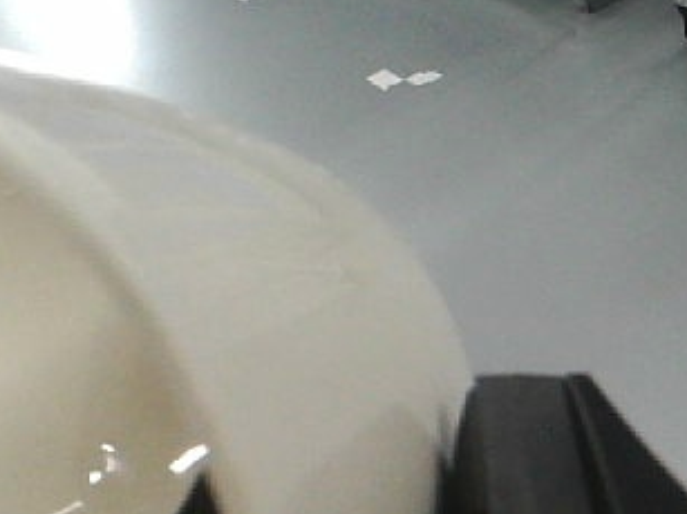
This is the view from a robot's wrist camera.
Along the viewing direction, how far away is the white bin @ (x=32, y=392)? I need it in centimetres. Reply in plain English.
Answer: The depth of the white bin @ (x=32, y=392) is 17.6 cm.
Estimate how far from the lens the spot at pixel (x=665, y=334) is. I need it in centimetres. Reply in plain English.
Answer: The spot at pixel (x=665, y=334) sits 151.1 cm from the camera.
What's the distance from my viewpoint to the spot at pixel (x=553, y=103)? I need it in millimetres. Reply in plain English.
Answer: The distance from the camera to the spot at pixel (x=553, y=103) is 1975 mm.
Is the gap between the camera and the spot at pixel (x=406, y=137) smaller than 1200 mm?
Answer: No
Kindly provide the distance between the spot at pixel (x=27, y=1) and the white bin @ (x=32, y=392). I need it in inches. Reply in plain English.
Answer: The vector from the spot at pixel (x=27, y=1) to the white bin @ (x=32, y=392) has a length of 111.0 in.
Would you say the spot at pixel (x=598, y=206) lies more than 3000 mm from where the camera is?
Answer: No
